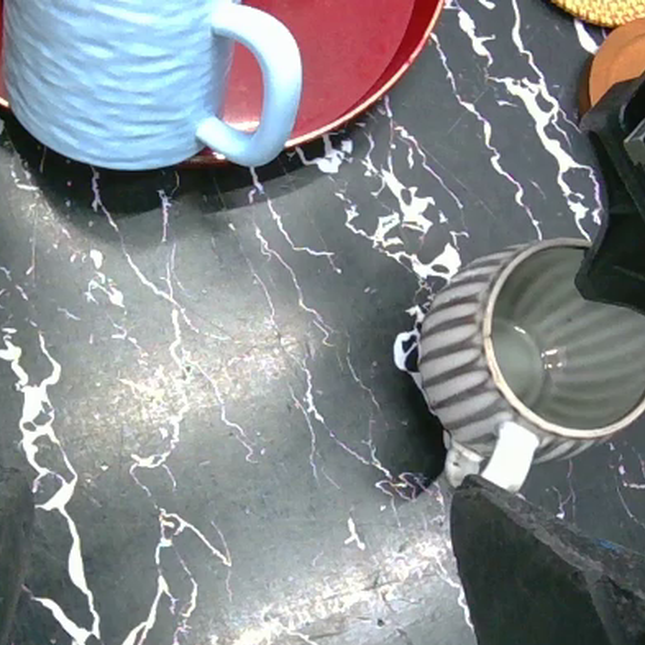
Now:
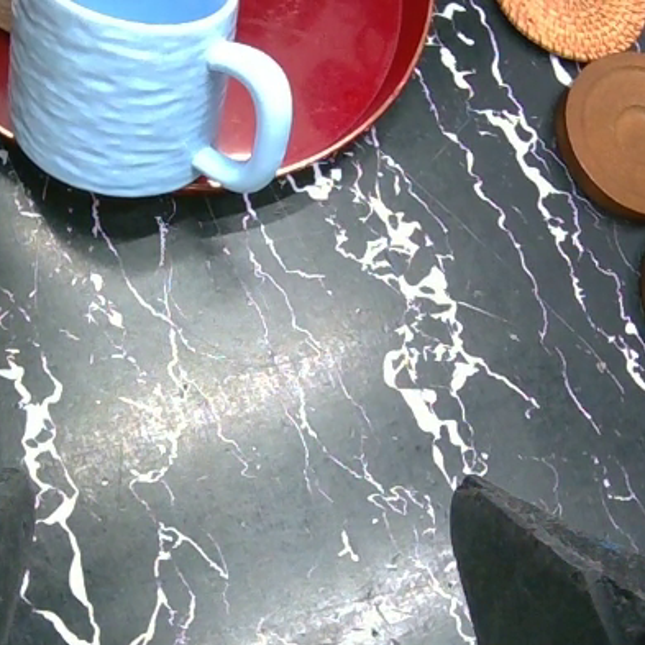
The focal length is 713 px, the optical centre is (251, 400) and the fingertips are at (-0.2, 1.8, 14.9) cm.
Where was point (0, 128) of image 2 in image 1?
out of view
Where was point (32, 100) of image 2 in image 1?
[26, 67]
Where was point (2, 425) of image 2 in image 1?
out of view
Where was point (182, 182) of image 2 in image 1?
[186, 155]
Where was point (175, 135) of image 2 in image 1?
[178, 105]
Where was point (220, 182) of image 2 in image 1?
[225, 155]
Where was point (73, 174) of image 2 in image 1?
[70, 146]
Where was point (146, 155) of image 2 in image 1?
[148, 125]
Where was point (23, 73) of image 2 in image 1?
[17, 37]
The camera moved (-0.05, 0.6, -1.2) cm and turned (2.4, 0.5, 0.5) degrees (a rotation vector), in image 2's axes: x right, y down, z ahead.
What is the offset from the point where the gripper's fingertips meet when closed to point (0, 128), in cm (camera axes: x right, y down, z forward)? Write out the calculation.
In image 1: out of view, so can't triangulate
Depth ≈ 33.7 cm
Right of the camera ≈ -12.0 cm
Down from the camera ≈ -13.0 cm
From the fingertips = (right, down, depth) − fingertips = (-12.0, -13.0, 33.7) − (-0.2, 1.8, 14.9) = (-11.8, -14.8, 18.8) cm
Would the fingertips close on that exact spot? no
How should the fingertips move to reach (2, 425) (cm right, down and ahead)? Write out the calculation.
In image 1: out of view, so can't triangulate
Depth ≈ 34.0 cm
Right of the camera = (x − centre x) × depth ÷ focal length = (2 − 251) × 34.0 ÷ 713 = -11.9 cm
Down from the camera = (y − centre y) × depth ÷ focal length = (425 − 400) × 34.0 ÷ 713 = 1.2 cm
From the fingertips = (right, down, depth) − fingertips = (-11.9, 1.2, 34.0) − (-0.2, 1.8, 14.9) = (-11.7, -0.6, 19.1) cm
Would the fingertips close on that exact spot? no
